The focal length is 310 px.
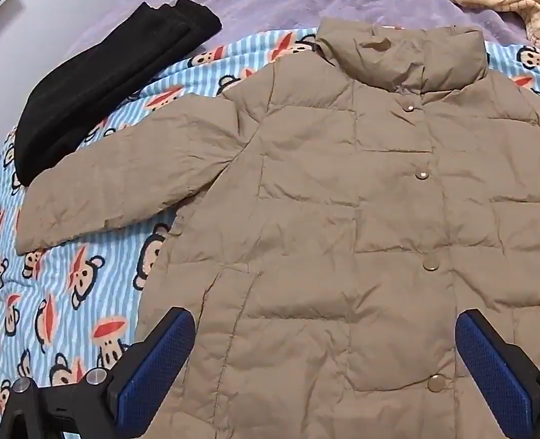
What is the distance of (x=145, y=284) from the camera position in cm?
30.7

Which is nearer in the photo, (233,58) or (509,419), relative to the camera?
(509,419)

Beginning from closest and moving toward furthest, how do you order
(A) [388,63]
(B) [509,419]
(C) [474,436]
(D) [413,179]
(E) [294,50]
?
(B) [509,419]
(C) [474,436]
(D) [413,179]
(A) [388,63]
(E) [294,50]

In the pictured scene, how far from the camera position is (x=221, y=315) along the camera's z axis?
10.42 inches

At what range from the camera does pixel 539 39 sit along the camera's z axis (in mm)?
328

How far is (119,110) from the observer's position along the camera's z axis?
0.478 m

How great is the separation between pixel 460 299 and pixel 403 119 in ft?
0.713

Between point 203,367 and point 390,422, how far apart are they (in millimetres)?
163

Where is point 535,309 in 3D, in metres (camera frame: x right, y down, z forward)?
(0.225, 0.080, 0.188)

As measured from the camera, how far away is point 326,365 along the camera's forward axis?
223 millimetres

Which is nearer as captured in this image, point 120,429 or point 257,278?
point 120,429

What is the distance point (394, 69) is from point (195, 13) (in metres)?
0.405

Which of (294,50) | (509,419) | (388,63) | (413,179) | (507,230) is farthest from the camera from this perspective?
(294,50)

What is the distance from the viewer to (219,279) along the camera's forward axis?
0.283 meters

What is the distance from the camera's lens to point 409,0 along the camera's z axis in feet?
1.538

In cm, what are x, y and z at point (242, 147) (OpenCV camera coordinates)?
(-3.2, -8.1, 34.5)

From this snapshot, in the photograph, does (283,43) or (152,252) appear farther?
(283,43)

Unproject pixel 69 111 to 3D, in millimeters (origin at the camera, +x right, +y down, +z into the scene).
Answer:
(-360, -183, 441)

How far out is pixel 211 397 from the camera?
23.5 cm

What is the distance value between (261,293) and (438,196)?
7.58 inches

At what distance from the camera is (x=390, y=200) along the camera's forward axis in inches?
11.11

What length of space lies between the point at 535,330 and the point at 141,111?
58.3 centimetres

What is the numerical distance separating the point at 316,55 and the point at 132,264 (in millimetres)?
349
